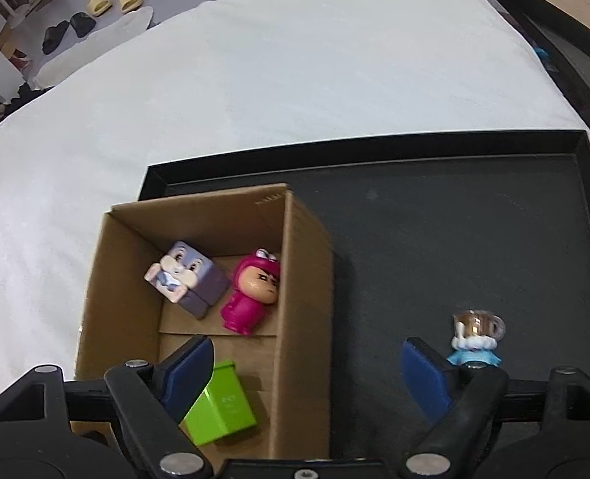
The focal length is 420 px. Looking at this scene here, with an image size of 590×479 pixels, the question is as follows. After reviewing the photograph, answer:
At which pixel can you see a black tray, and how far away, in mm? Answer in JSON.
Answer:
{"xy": [490, 238], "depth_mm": 300}

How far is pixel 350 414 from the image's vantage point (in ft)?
0.931

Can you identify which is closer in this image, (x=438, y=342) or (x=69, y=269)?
(x=438, y=342)

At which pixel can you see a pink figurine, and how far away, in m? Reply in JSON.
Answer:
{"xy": [249, 294], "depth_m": 0.299}

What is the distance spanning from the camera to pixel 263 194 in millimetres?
263

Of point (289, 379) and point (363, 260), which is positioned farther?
point (363, 260)

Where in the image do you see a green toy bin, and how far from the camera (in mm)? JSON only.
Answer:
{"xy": [223, 408], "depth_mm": 255}

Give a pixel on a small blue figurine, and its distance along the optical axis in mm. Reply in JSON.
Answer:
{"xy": [476, 331], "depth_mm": 261}

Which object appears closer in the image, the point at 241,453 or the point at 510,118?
the point at 241,453

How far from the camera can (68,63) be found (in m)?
1.548

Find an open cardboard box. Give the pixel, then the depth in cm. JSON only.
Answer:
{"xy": [299, 265], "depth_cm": 24.8}

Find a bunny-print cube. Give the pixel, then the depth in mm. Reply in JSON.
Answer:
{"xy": [184, 279], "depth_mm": 309}

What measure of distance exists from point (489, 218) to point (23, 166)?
0.642 meters

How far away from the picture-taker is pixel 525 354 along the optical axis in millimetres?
260

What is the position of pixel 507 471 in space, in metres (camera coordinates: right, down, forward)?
(0.031, 0.035, 0.050)

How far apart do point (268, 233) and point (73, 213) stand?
297mm

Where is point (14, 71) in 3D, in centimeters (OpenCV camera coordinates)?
(-136.9, -81.5, 158.4)

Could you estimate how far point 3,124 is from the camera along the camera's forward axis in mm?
655

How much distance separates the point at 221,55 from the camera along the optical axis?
50.3 cm

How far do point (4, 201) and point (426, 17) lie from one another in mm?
650

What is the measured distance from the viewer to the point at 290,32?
1.577ft

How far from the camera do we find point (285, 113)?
1.386 feet

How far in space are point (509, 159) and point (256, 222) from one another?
8.51 inches
